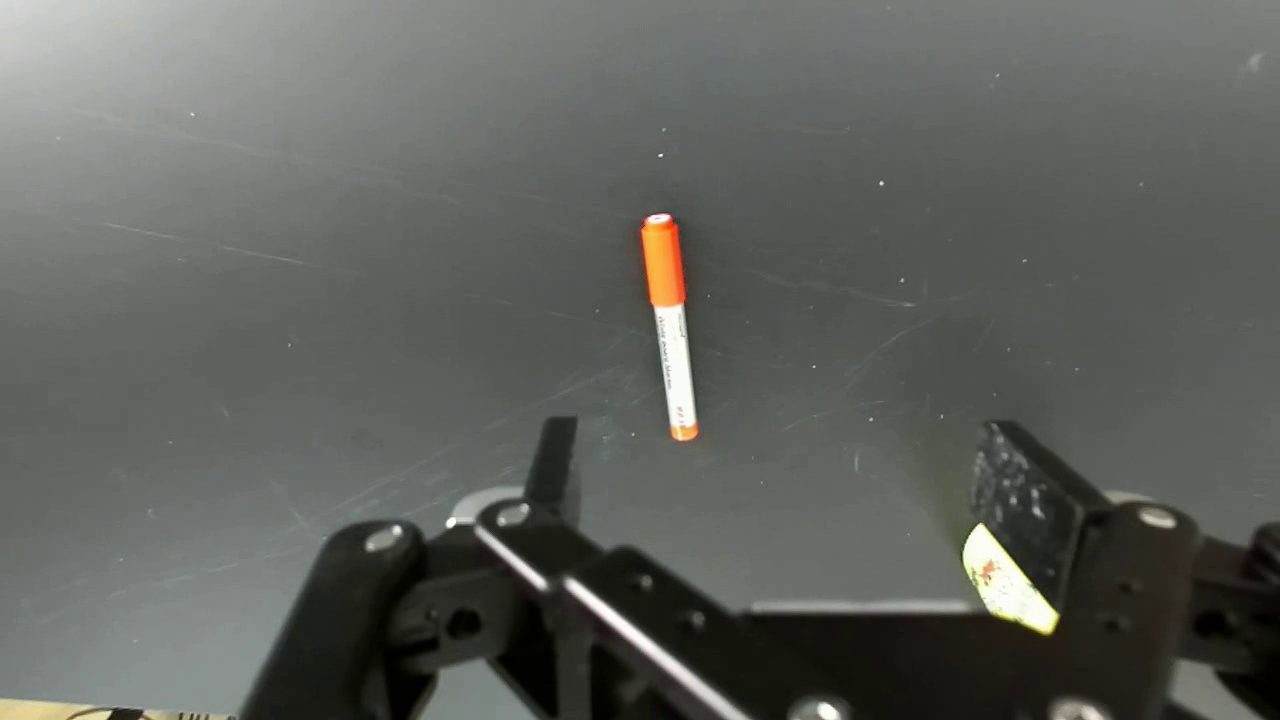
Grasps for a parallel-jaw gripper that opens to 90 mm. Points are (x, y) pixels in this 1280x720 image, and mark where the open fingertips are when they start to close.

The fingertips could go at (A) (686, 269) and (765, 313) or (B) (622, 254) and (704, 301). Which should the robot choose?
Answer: B

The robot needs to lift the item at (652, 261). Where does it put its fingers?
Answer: [[640, 334], [703, 325]]

